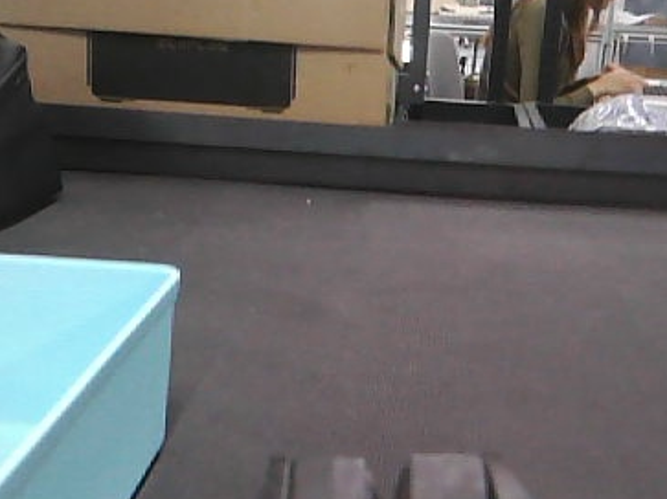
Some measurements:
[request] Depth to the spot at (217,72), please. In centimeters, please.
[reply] Around 113.1 centimeters.
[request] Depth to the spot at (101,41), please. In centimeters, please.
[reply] Around 112.9 centimeters.
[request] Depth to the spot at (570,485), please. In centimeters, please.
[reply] Around 48.5 centimeters.
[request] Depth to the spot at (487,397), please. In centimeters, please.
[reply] Around 58.2 centimeters.
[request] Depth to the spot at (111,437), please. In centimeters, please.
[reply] Around 41.0 centimeters.
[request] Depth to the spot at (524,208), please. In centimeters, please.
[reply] Around 103.0 centimeters.
